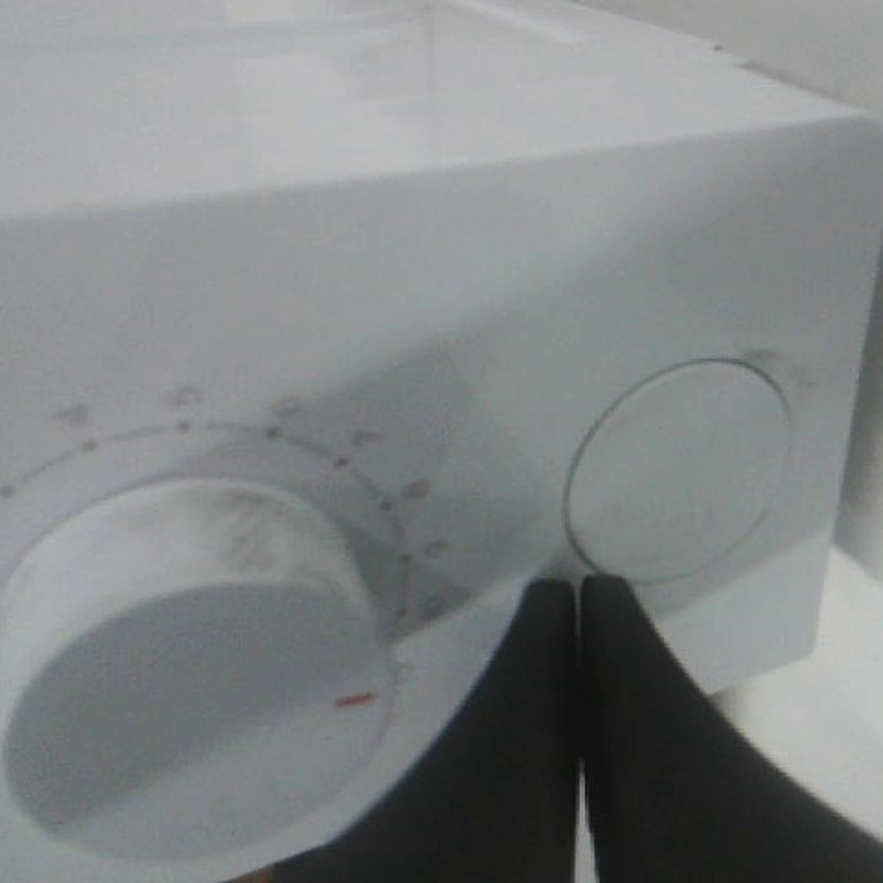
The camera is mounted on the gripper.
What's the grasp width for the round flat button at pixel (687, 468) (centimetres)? Looks like 3.4 centimetres.
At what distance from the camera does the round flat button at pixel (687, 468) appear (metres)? 0.122 metres, roughly.
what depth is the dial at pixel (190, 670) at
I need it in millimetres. The camera is 84 millimetres from the dial at pixel (190, 670).
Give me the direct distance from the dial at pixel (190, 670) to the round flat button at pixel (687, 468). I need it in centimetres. Best guess: 6.5 centimetres.
